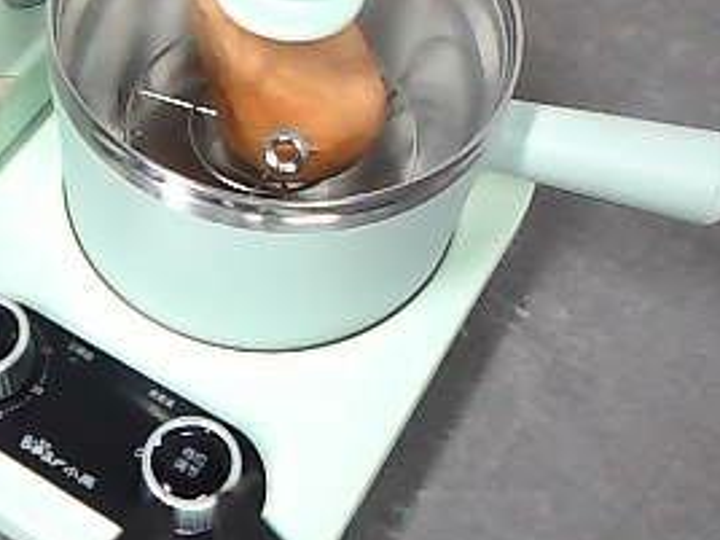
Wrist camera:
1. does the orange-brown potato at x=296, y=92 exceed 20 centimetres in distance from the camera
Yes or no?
yes
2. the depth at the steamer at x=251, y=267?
38.4 centimetres
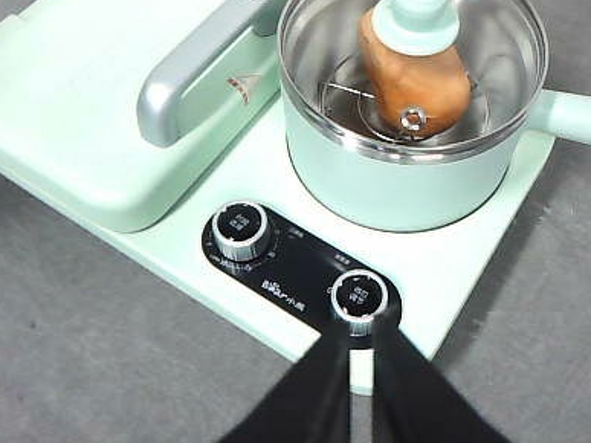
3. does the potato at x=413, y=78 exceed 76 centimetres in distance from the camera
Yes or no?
no
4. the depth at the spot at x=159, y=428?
43.5 centimetres
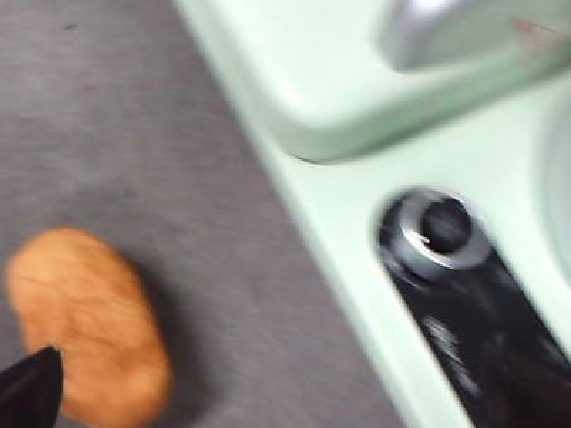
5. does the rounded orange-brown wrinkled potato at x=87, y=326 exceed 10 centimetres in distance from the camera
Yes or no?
yes
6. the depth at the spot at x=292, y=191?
28.2 centimetres
